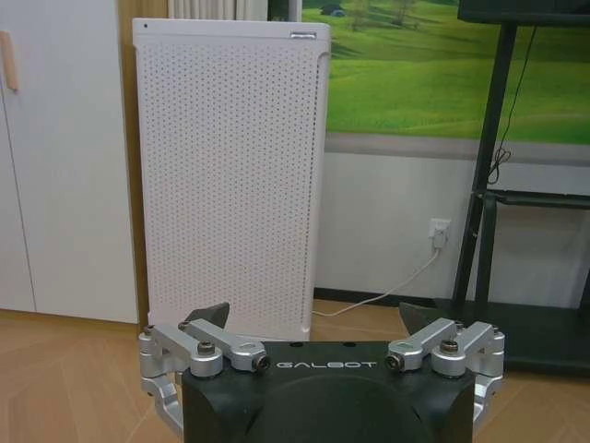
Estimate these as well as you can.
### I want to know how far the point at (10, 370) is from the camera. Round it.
1.1 m

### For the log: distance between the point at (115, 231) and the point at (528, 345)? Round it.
1.5 m

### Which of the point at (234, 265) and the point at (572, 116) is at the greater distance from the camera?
The point at (572, 116)

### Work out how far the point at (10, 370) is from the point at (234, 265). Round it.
0.8 m

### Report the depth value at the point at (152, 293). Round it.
1.2 m

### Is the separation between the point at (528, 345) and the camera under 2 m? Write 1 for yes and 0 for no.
1

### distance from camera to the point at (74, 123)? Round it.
1.1 m

